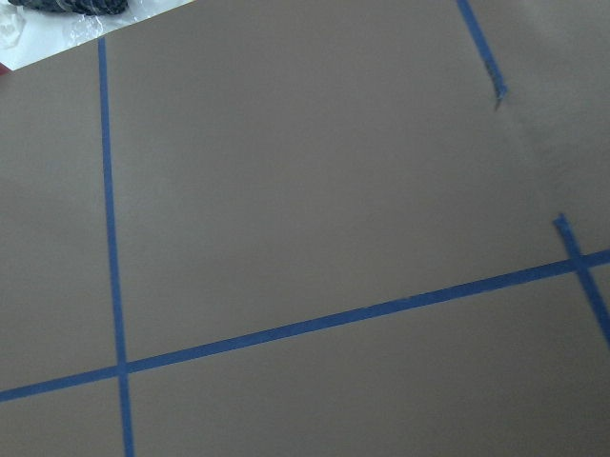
Is it the case that point (316, 273) is closer to the camera than point (80, 262)?
A. Yes
B. No
Answer: A
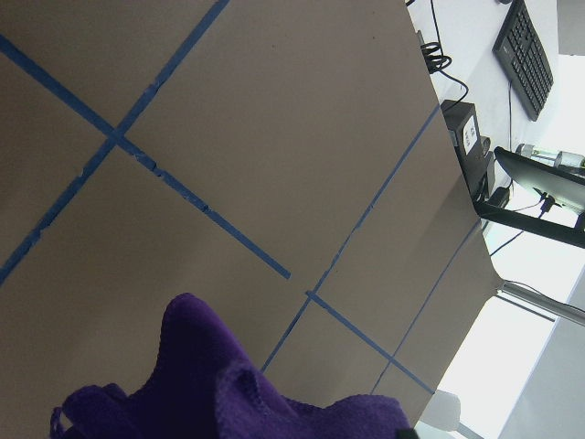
Is it the case that point (495, 83) is closer to the camera than point (116, 230)?
A. Yes
B. No
Answer: B
